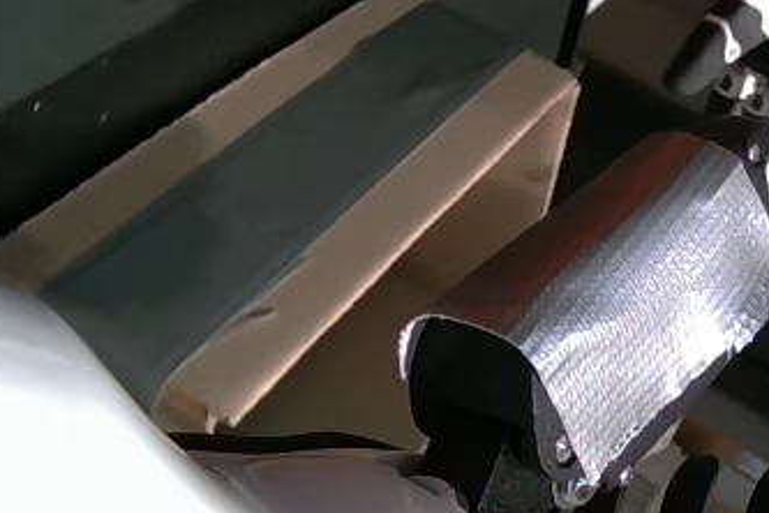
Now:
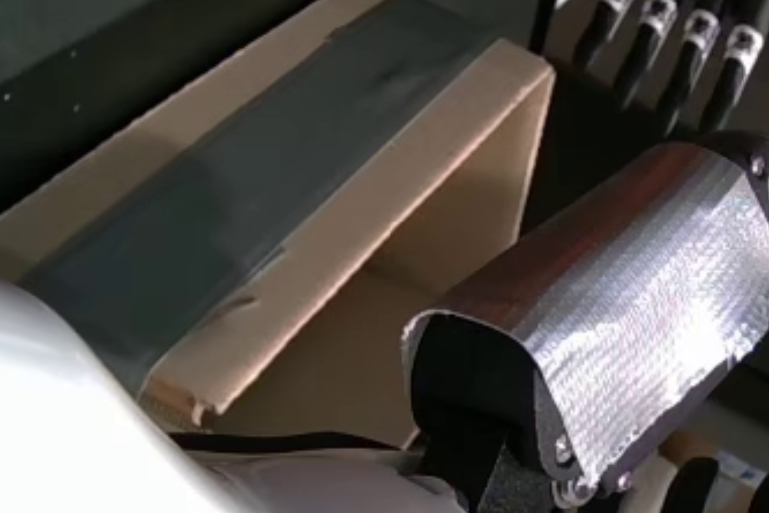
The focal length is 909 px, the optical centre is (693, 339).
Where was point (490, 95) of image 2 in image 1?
[514, 108]
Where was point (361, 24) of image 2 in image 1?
[388, 34]
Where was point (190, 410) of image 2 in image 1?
[204, 420]
